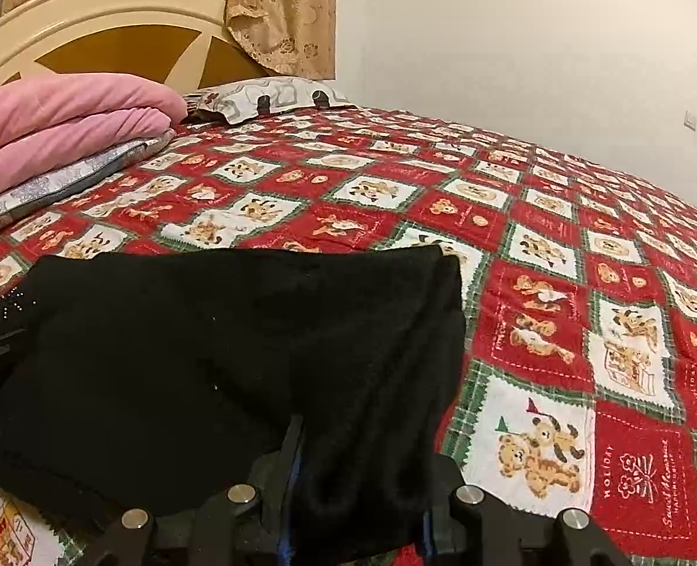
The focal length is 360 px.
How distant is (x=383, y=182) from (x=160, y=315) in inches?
13.30

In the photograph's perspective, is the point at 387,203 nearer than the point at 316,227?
No

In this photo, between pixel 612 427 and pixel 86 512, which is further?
pixel 612 427

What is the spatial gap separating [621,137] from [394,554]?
7.445 feet

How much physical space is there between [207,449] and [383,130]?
0.81 metres

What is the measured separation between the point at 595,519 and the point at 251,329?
18.2 centimetres

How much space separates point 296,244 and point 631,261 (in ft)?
1.26

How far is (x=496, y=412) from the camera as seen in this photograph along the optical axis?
6.42 inches

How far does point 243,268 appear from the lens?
0.17 meters

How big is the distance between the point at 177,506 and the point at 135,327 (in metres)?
0.08

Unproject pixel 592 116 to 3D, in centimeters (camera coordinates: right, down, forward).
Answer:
(134.4, -99.5, 151.4)

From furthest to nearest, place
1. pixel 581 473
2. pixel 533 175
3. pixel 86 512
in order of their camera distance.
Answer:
pixel 533 175 > pixel 581 473 > pixel 86 512

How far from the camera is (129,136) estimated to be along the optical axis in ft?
1.75

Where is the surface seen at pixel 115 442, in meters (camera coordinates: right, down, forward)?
(-0.087, 0.055, 0.102)

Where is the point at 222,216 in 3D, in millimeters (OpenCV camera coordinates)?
(-124, -69, 339)

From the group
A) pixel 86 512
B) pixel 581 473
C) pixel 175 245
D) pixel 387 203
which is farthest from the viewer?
pixel 387 203

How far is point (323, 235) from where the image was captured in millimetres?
310

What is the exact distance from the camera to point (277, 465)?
8.1 cm

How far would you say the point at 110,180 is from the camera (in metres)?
0.50

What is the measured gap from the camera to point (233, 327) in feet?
0.47

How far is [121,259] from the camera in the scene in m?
0.18

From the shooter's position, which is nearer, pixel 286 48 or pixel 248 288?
pixel 248 288

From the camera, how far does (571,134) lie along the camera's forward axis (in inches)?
63.99
